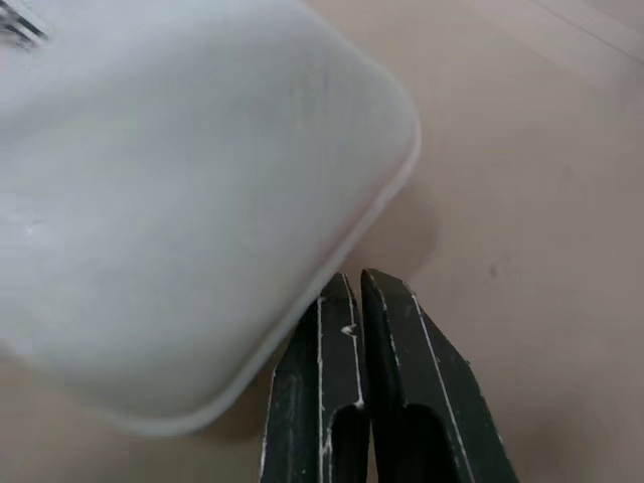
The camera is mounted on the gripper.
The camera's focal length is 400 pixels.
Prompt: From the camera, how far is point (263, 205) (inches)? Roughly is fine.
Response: 3 in

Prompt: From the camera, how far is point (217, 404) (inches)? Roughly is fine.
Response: 3 in

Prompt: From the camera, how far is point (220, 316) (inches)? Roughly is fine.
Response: 3 in

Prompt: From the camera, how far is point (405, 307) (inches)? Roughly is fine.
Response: 3 in

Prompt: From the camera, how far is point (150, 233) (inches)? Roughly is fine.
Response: 3 in

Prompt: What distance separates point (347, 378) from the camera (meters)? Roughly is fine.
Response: 0.06 m

